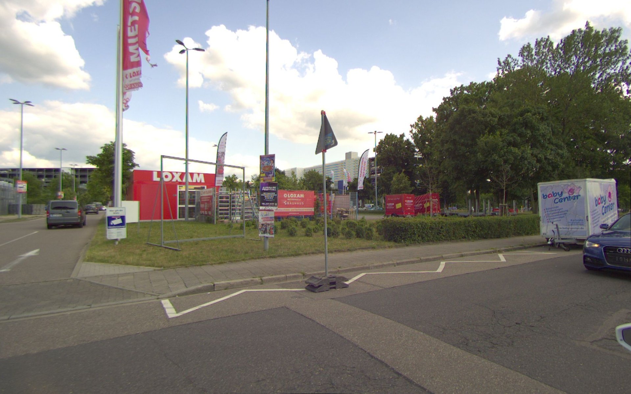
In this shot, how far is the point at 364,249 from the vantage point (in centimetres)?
1050

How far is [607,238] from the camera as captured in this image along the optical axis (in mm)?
7307

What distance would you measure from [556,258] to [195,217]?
2193 cm

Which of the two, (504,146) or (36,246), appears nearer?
(36,246)

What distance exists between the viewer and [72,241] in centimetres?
1290

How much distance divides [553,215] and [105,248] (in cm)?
1543

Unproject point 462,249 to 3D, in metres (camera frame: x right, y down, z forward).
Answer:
(4.83, 1.62, 10.79)

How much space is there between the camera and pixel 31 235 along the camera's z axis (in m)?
15.1

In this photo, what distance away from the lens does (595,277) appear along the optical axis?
660 centimetres

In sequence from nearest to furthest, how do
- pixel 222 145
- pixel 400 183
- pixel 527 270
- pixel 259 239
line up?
pixel 527 270, pixel 259 239, pixel 222 145, pixel 400 183

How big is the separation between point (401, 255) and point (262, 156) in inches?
206

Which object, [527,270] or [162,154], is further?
[162,154]

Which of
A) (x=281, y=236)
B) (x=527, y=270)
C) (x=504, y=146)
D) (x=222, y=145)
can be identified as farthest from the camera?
(x=504, y=146)

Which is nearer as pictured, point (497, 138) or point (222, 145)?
point (222, 145)

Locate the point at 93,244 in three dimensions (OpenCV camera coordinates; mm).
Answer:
(-7612, 1456, 10960)

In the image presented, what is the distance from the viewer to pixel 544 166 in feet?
92.0

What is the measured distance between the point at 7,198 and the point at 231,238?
180 feet

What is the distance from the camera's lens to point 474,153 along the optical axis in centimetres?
2989

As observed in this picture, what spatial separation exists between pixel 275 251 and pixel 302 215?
1028 centimetres

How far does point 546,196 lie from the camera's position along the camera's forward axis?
12.6 meters

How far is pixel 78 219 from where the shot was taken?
2125 cm

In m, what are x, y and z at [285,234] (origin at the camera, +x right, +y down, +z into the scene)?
(-1.43, 1.49, 14.23)

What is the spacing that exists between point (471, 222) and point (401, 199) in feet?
50.6
